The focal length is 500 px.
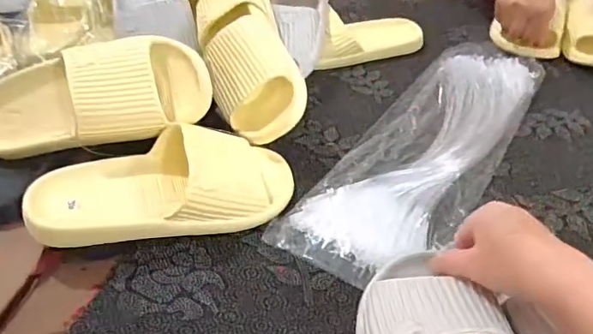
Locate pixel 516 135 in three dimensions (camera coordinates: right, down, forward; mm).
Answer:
(273, -39, 625)

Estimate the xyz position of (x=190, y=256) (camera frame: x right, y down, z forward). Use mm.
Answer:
(-98, 83, 469)

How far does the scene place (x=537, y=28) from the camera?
747 mm

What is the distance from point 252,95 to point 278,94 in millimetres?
31

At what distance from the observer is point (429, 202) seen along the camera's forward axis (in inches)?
20.50

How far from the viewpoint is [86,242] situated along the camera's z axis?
0.458 metres

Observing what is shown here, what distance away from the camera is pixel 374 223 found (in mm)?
488

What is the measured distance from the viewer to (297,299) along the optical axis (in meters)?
0.439

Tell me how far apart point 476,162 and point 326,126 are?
18.5cm

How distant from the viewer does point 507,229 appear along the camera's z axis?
0.358 m

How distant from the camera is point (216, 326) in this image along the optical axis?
16.40 inches

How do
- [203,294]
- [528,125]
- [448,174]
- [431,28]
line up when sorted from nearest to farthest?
[203,294]
[448,174]
[528,125]
[431,28]

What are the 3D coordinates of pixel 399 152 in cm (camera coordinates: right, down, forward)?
(11.9, -1.7, 57.8)

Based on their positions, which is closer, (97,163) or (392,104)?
(97,163)

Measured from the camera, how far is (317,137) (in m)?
0.621

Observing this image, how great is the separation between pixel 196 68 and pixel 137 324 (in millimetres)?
246

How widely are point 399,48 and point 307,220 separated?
0.389 metres

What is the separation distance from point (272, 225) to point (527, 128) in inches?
14.29

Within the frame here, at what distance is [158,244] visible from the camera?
478 millimetres

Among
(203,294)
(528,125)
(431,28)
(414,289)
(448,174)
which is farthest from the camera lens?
(431,28)

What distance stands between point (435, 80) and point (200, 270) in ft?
1.371

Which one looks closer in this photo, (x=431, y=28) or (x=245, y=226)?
(x=245, y=226)
